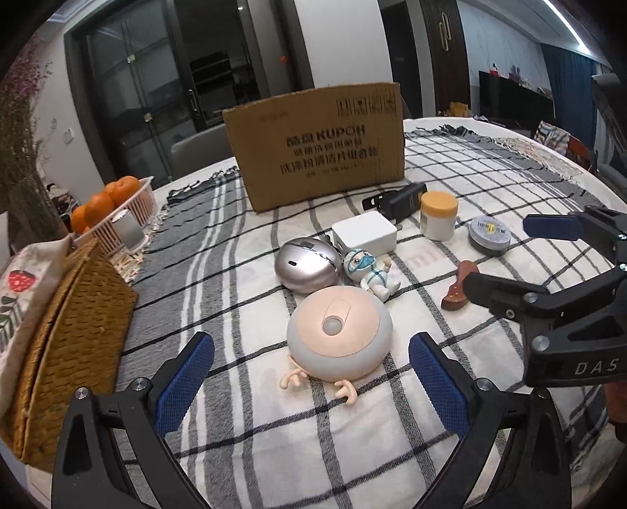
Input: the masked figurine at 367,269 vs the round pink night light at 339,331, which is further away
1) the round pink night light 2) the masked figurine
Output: 2)
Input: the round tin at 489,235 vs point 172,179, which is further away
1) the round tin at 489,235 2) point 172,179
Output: 2)
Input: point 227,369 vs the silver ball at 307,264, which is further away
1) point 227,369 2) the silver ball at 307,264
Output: 2)
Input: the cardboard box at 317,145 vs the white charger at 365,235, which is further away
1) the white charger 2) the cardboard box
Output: 2)
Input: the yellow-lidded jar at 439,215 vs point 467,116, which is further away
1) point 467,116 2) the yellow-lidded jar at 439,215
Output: 1)
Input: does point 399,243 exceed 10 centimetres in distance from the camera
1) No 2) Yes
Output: 2)
